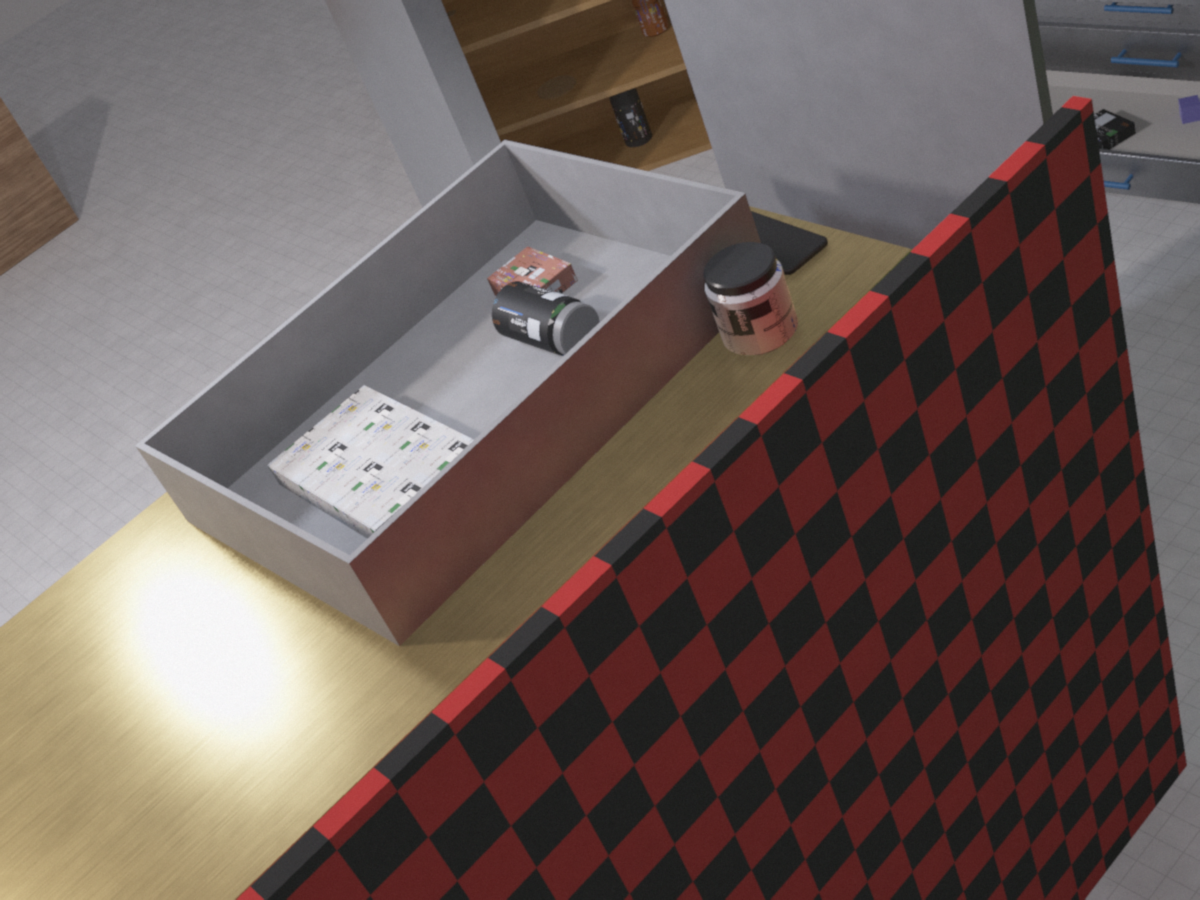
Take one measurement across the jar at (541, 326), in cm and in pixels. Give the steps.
Real span ≈ 6.5 cm
Edge pixels: (535, 346), (553, 291)
Span in pixels = √((553 - 535)² + (346 - 291)²) = 58 px
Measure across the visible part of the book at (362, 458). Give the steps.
Real span ≈ 15.3 cm
Edge pixels: (313, 505), (414, 411)
Span in pixels = √((414 - 313)² + (505 - 411)²) = 138 px
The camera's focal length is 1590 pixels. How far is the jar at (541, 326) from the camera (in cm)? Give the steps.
Depth = focal length · real span / span in pixels = 1590 · 6.5 / 58 = 178.2 cm
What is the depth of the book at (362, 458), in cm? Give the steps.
Depth = focal length · real span / span in pixels = 1590 · 15.3 / 138 = 176.3 cm
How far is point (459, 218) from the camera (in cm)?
195.9
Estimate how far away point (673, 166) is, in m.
3.600
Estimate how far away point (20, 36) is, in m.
5.737
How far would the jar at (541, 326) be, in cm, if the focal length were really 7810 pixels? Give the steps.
Depth = focal length · real span / span in pixels = 7810 · 6.5 / 58 = 875.3 cm
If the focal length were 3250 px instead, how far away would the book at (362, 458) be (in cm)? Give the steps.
Depth = focal length · real span / span in pixels = 3250 · 15.3 / 138 = 360.3 cm
